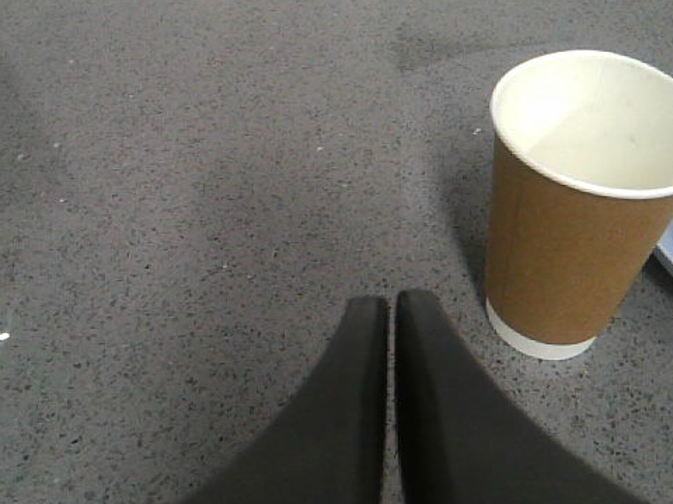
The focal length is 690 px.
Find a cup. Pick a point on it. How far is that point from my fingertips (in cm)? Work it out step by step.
Where the fingertips would meet: at (388, 338), depth ≈ 12.0 cm
Cup: at (606, 142), depth ≈ 31.9 cm
Ahead = object depth - fingertip depth = 31.9 - 12.0 = 19.9 cm
Right of the fingertips ≈ 10.0 cm
Down from the fingertips ≈ -4.1 cm
Straight-line distance = √(ahead² + right² + down²) = √(19.9² + 10.0² + (-4.1)²) = 22.6 cm
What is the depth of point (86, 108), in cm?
46.8
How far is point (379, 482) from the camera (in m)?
0.077
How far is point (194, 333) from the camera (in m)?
0.340
